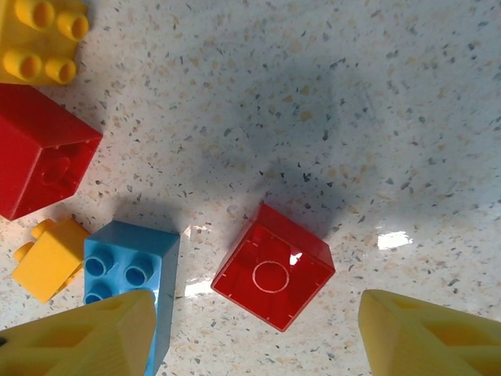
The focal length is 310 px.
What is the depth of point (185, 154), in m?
0.121
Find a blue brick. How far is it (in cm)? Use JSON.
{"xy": [129, 258], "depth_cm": 11.7}
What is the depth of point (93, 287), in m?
0.121
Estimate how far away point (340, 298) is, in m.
0.130
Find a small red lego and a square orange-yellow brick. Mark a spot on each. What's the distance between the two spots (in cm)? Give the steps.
Small red lego: at (279, 265), depth ≈ 10.6 cm
Square orange-yellow brick: at (51, 262), depth ≈ 12.6 cm
Difference in the image plane ≈ 9.3 cm
Depth difference = 12.6 - 10.6 = 2.0 cm
Total distance = √(difference in the image plane² + depth difference²) = √(9.3² + 2.0²) = 9.5 cm
